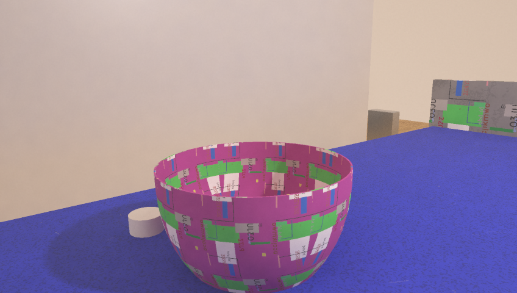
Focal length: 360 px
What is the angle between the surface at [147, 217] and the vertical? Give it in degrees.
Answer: 88 deg.
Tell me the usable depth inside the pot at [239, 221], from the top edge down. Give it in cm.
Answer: 9.1 cm.
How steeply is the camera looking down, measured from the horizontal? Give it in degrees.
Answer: 13 deg.
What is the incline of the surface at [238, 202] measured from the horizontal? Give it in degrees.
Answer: 89 deg.
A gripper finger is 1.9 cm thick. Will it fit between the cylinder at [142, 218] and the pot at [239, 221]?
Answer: Yes.
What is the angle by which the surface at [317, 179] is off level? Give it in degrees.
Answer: 82 deg.
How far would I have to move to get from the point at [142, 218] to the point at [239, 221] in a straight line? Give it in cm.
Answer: 19.0 cm.
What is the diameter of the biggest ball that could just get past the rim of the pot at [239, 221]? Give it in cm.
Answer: 18.6 cm.
